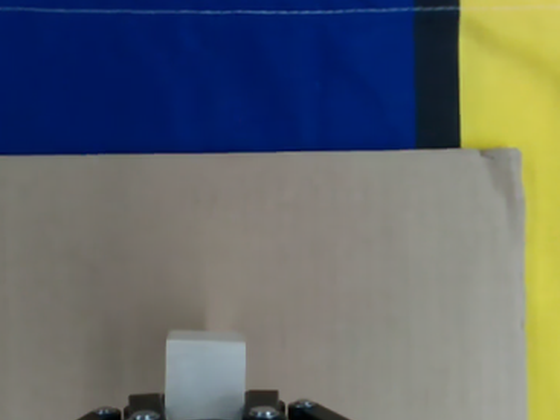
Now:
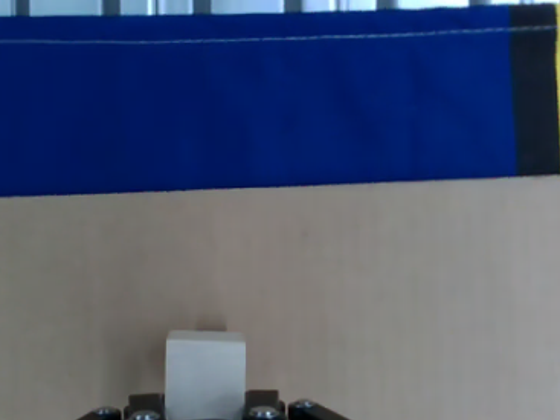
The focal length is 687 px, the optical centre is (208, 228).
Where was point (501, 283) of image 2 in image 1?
[399, 250]
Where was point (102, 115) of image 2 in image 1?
[24, 80]
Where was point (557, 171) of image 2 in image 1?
[456, 145]
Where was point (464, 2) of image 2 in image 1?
out of view
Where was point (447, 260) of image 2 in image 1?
[349, 227]
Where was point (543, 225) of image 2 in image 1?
[441, 196]
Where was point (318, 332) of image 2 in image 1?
[224, 293]
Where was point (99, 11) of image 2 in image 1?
out of view
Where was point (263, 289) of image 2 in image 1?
[173, 251]
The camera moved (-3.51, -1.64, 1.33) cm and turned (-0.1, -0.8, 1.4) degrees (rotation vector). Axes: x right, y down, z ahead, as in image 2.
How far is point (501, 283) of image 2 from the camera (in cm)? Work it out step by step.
In image 1: (399, 250)
Lens distortion: small
Without the rotation = (399, 250) rotated by (0.1, 0.8, -1.4) degrees = (410, 244)
Parallax in x = 410 - 501 = -91 px
Pixels from centre = 410 - 208 = 202 px
Depth = (focal length * move right - pixels from centre * move ahead) / parallax = (687 * (-3.51) - 202 * 1.33) / (-91) = (-2411.37 - 268.66) / (-91) = -2680.03 / (-91) = 29.5 cm
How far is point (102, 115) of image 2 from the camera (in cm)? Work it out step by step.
In image 1: (24, 80)
Lens distortion: small
Without the rotation = (24, 80) rotated by (0.1, 0.8, -1.4) degrees = (31, 84)
Parallax in x = 31 - 102 = -71 px
Pixels from centre = 31 - 208 = -177 px
Depth = (focal length * move right - pixels from centre * move ahead) / parallax = (687 * (-3.51) - (-177) * 1.33) / (-71) = (-2411.37 - (-235.41)) / (-71) = -2175.96 / (-71) = 30.6 cm
